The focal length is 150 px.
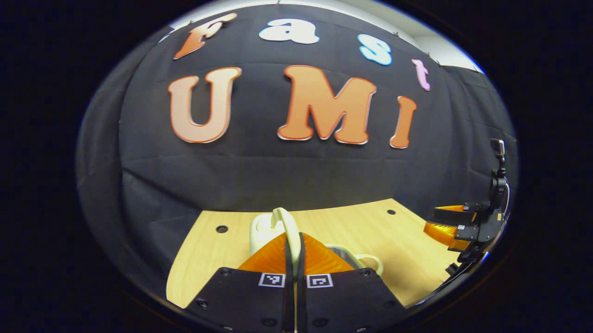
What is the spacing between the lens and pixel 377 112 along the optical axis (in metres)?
0.560

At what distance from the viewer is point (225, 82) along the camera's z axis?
0.394 meters

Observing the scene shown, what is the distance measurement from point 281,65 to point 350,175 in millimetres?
609

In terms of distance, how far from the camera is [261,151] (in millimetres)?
540

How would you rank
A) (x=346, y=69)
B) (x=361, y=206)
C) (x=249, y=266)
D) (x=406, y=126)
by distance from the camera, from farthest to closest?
(x=361, y=206) → (x=406, y=126) → (x=346, y=69) → (x=249, y=266)

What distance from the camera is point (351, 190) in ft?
2.324

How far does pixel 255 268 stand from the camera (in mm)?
72

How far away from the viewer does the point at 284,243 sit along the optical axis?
4.56 inches

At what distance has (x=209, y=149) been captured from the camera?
0.492m

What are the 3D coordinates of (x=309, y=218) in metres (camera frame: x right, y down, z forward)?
(0.074, 0.295, 0.744)

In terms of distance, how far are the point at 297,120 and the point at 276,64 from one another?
262 mm

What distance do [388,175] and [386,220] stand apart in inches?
12.21

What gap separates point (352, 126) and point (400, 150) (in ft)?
1.238

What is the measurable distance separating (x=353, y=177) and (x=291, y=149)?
1.127 feet

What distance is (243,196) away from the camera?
24.21 inches

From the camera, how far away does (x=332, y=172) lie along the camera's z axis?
0.638 metres

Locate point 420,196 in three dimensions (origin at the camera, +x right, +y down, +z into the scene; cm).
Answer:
(99.6, 24.7, 85.5)

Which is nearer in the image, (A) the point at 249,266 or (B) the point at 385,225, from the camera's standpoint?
(A) the point at 249,266

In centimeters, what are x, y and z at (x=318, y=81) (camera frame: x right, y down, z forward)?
(8.6, -37.3, 45.8)

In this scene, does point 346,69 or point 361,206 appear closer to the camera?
point 346,69

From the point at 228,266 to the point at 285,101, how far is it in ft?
2.373

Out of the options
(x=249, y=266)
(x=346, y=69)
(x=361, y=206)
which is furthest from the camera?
(x=361, y=206)
